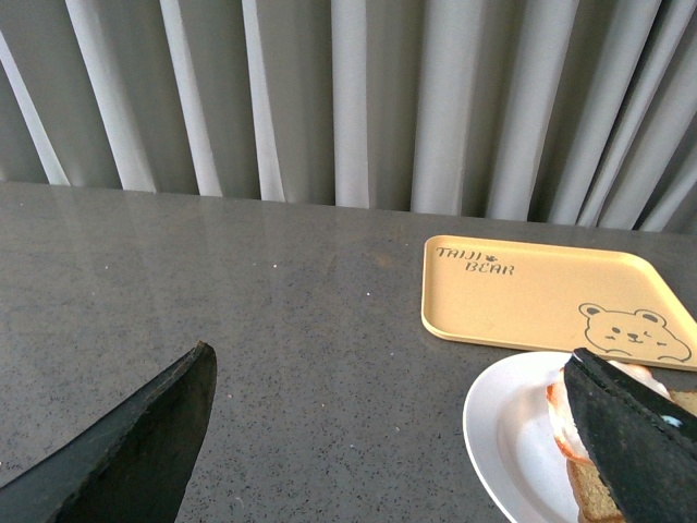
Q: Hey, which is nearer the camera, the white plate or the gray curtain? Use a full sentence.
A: Out of the white plate and the gray curtain, closest to the camera is the white plate.
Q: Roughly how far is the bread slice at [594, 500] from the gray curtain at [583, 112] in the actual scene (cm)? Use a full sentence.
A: The distance separating the bread slice at [594, 500] and the gray curtain at [583, 112] is roughly 52.2 centimeters.
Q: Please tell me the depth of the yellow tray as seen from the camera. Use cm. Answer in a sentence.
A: The distance from the camera to the yellow tray comes out to 52.2 centimeters.
